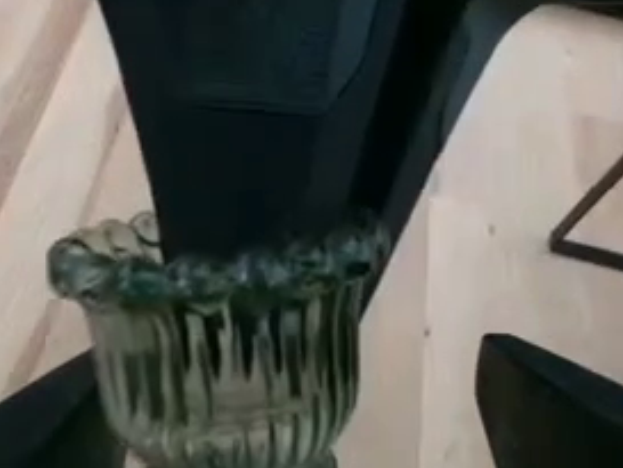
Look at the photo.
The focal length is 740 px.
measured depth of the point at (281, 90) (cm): 7.7
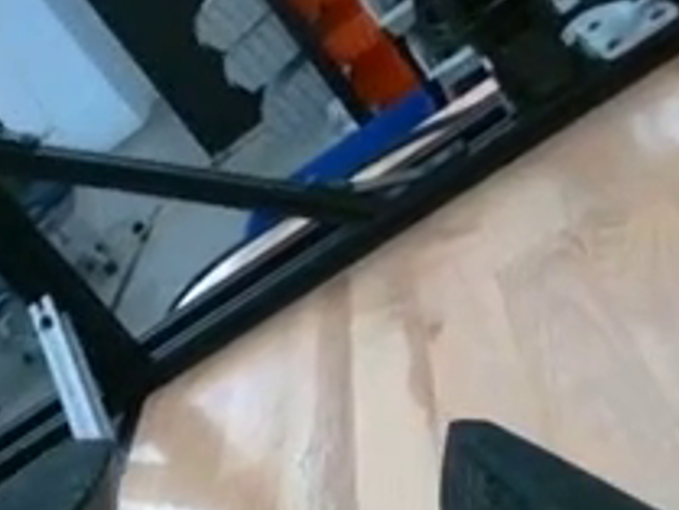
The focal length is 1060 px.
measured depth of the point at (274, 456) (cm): 57.7
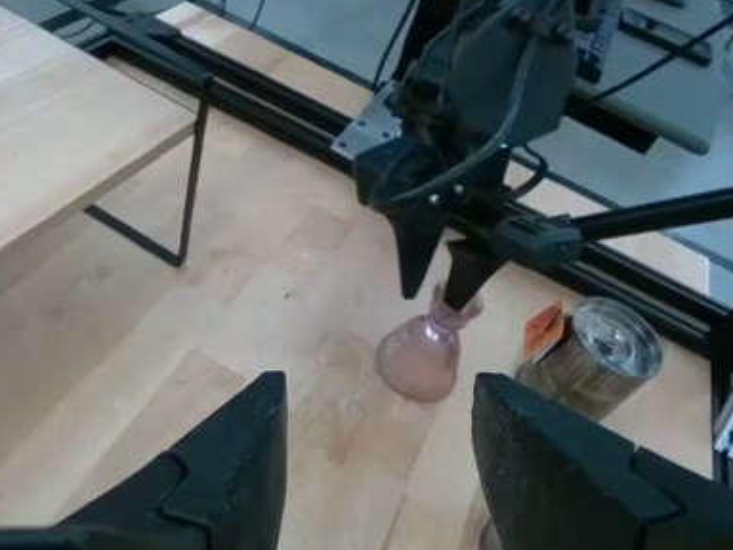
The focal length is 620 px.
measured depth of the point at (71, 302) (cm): 45.9
